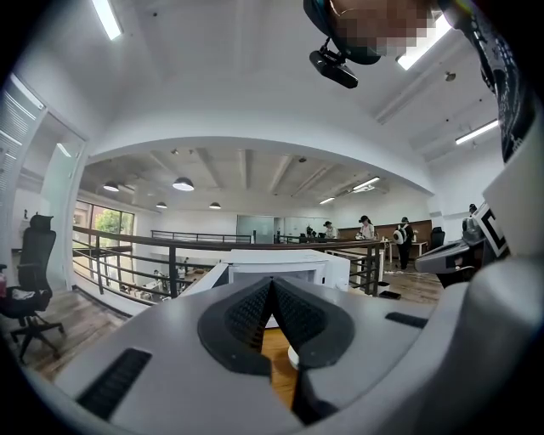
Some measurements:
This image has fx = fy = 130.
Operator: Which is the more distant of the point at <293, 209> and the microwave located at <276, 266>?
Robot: point at <293, 209>
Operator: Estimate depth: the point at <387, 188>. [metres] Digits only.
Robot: 3.74
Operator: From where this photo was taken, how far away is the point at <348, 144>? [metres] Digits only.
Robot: 1.56
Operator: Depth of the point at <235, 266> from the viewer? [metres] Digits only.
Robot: 0.36
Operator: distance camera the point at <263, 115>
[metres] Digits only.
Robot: 1.36
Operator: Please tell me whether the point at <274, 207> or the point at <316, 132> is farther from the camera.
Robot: point at <274, 207>
